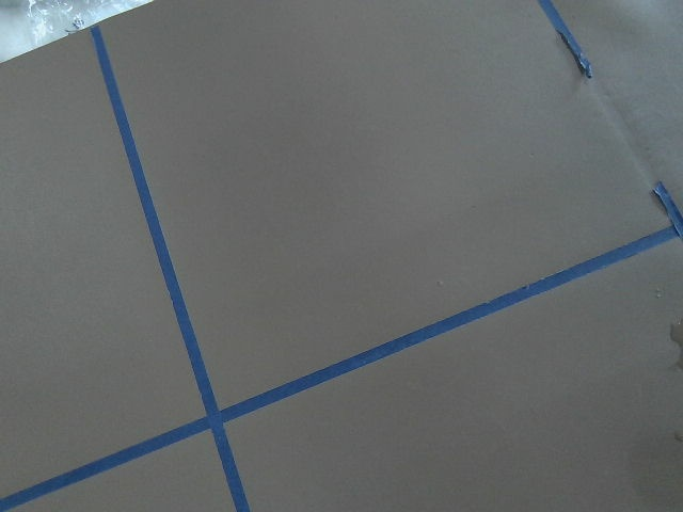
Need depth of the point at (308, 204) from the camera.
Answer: ~42.5 cm
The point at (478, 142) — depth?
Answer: ~42.5 cm
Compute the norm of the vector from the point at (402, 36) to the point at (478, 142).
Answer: ~12.4 cm
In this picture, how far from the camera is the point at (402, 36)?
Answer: ~45.4 cm
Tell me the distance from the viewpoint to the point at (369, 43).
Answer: ~45.6 cm
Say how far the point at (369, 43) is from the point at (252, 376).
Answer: ~31.3 cm
